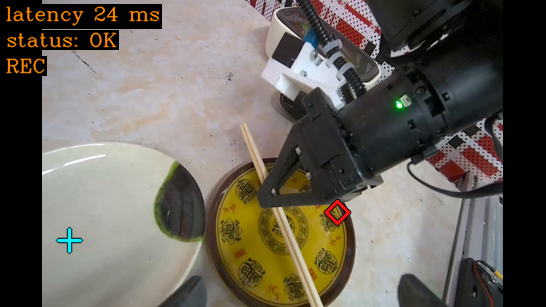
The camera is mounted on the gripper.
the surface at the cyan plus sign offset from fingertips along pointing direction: 5.9 cm
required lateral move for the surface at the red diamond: Right
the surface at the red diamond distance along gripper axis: 14.1 cm
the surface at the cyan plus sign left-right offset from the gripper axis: Left 17.1 cm
